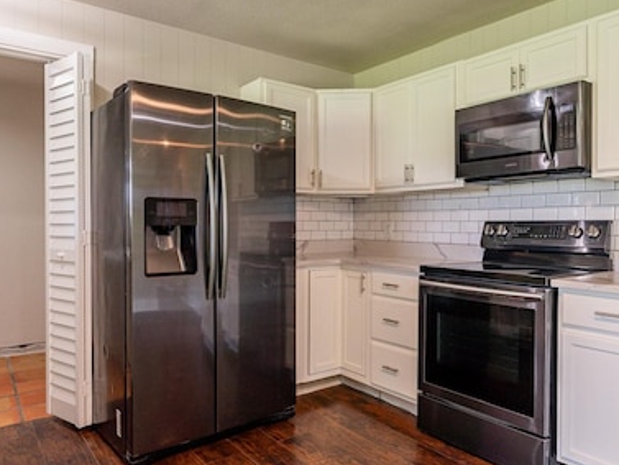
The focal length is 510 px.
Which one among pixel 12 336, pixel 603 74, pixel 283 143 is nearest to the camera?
pixel 603 74

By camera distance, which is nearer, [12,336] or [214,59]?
[214,59]

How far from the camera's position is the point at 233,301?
8.77 feet

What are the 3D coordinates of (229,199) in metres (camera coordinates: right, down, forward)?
(-0.40, -0.17, 2.63)

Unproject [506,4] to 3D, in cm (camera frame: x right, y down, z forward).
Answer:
(113, -130, 283)

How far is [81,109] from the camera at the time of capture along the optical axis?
9.49ft

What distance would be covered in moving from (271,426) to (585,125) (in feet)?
7.39

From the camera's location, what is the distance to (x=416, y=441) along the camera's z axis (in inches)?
102

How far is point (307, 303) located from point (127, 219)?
1.34m

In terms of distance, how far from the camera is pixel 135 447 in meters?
2.38

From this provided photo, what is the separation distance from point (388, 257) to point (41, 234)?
10.5ft

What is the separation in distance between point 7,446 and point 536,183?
124 inches

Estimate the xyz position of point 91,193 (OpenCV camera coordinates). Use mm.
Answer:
(-1200, -218, 2920)

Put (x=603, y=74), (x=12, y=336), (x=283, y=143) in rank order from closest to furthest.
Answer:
(x=603, y=74) < (x=283, y=143) < (x=12, y=336)

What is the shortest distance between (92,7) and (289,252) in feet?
5.98

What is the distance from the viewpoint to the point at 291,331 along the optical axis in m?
2.91

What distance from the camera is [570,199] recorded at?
8.70ft

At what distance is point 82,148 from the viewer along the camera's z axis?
9.52 ft

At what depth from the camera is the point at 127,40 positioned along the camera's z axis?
3183 millimetres

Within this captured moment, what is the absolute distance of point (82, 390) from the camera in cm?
290

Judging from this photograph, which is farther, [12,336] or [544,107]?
[12,336]

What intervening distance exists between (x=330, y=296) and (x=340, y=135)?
3.65ft

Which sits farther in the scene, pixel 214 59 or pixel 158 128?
pixel 214 59
